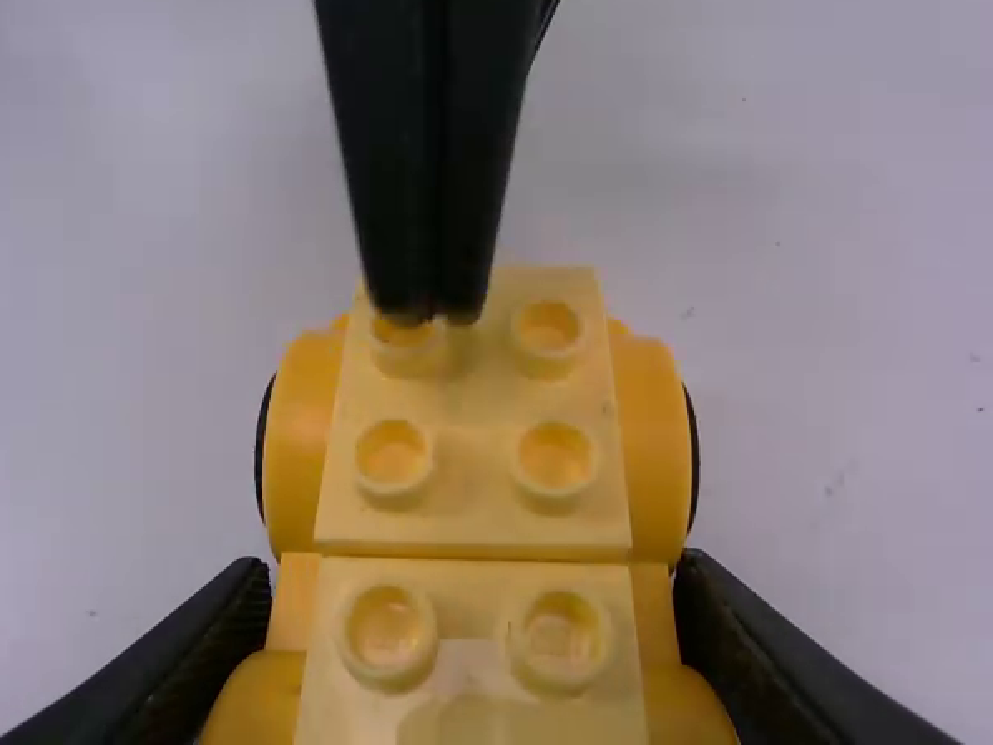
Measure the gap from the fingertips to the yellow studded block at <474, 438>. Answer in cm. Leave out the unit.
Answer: 3.3
